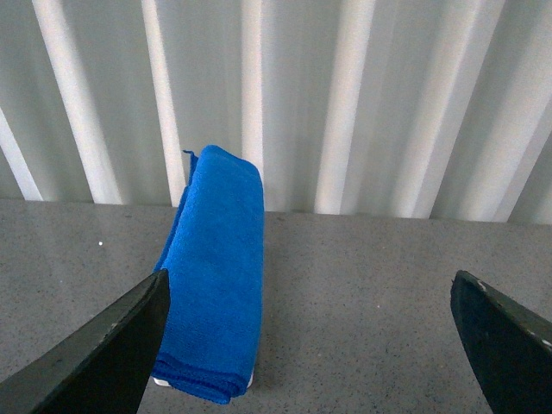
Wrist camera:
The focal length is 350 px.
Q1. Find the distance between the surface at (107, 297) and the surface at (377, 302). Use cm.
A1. It comes to 37.5 centimetres.

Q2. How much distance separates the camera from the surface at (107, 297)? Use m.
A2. 0.471 metres or so.

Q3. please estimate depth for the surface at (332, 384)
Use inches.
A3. I'd estimate 14.8 inches.

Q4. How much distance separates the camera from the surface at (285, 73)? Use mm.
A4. The camera is 549 millimetres from the surface at (285, 73).

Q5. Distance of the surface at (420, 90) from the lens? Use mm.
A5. 578 millimetres.

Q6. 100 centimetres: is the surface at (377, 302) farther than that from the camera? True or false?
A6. False

